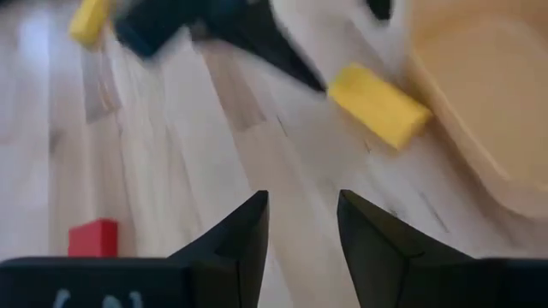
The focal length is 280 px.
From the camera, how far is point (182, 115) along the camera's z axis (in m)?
0.250

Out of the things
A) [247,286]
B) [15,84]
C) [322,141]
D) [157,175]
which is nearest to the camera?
[247,286]

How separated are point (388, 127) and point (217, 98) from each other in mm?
149

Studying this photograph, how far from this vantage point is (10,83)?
1.099ft

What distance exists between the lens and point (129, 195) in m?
0.230

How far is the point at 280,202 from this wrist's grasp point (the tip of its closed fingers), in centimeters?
9.1

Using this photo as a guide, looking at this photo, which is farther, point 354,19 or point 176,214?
point 354,19

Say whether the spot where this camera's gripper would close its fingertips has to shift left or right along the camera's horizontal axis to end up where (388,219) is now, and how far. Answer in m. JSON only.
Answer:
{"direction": "right", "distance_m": 0.021}

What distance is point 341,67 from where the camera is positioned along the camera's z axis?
230 millimetres

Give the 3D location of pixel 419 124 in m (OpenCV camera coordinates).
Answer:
(0.086, -0.020, 0.172)

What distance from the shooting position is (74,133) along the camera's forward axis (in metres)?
0.275

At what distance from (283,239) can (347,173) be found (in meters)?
0.064

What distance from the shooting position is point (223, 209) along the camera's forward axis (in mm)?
206

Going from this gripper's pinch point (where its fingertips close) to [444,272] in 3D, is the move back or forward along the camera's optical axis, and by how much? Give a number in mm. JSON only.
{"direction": "back", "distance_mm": 61}

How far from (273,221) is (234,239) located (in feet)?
0.426

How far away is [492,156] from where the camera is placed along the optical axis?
173mm

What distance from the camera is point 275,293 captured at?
176 millimetres

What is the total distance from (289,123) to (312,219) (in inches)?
3.05

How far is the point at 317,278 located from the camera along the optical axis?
174 millimetres

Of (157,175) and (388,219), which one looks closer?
(388,219)

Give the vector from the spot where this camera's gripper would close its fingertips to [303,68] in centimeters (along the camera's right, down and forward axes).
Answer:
(0.2, -6.6, 4.0)

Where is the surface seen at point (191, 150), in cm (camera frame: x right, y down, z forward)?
(-7.4, -0.5, 23.3)

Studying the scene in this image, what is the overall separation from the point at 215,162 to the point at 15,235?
0.633 feet

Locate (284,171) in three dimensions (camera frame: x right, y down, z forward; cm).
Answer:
(0.4, 1.1, 20.6)

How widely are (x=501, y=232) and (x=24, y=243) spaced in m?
0.359

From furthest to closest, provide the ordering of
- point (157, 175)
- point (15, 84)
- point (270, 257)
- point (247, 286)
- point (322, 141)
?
1. point (15, 84)
2. point (157, 175)
3. point (322, 141)
4. point (270, 257)
5. point (247, 286)
